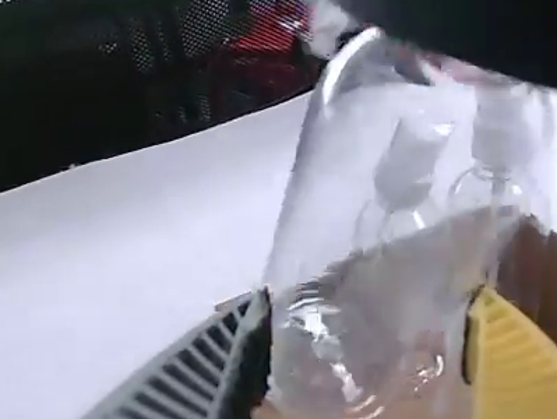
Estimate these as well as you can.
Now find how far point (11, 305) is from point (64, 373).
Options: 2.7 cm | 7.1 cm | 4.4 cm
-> 7.1 cm
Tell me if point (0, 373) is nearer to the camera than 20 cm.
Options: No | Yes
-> No
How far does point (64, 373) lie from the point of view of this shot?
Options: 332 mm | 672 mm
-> 332 mm
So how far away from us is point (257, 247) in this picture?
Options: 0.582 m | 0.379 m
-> 0.379 m
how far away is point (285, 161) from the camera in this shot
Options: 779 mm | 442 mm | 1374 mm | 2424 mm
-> 442 mm
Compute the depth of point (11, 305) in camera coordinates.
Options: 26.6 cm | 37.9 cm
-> 37.9 cm
